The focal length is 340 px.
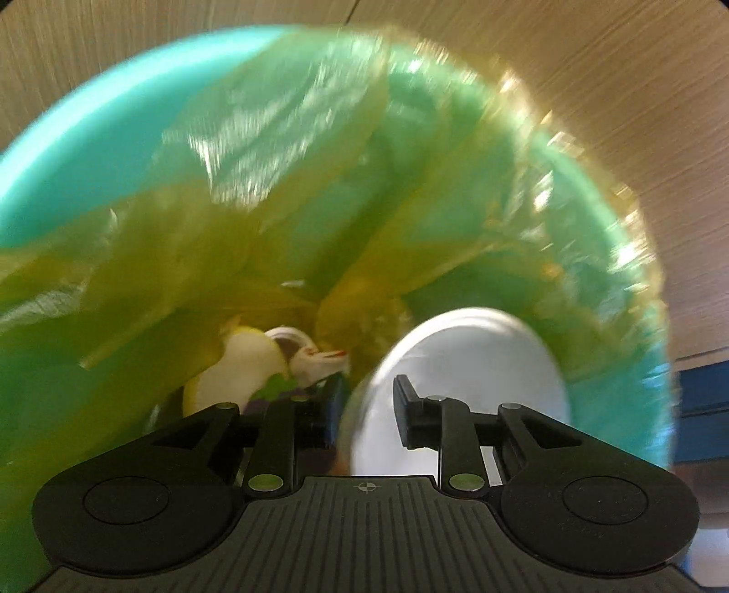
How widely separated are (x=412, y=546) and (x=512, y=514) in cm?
1.9

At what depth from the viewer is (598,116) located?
142 millimetres

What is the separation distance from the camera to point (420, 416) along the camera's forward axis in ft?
0.336

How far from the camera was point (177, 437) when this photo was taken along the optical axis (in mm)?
71

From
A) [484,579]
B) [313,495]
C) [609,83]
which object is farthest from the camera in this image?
[609,83]

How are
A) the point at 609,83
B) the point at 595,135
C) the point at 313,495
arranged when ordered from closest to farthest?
the point at 313,495
the point at 609,83
the point at 595,135

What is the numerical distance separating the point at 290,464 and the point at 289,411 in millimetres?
24

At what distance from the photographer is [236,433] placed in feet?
0.266

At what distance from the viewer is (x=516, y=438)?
0.073 metres

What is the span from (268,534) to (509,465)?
5.8 centimetres

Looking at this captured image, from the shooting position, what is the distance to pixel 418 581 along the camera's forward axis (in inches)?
1.46

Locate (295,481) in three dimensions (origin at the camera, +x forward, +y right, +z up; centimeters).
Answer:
(6.3, -1.5, -3.7)

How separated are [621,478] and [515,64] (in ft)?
0.632

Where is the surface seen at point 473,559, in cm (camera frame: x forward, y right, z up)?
(4.0, 1.7, -4.0)

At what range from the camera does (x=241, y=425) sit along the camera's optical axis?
83 mm

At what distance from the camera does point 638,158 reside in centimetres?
14.8

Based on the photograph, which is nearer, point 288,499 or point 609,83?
point 288,499

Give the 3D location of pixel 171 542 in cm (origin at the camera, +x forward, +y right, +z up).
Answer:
(3.9, -3.2, -4.0)

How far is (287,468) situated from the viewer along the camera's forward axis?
0.065 meters

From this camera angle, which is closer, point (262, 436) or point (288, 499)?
point (288, 499)

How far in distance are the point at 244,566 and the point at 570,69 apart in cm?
23.0

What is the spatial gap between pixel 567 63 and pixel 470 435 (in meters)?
0.188

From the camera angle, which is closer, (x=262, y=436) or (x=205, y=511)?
(x=205, y=511)
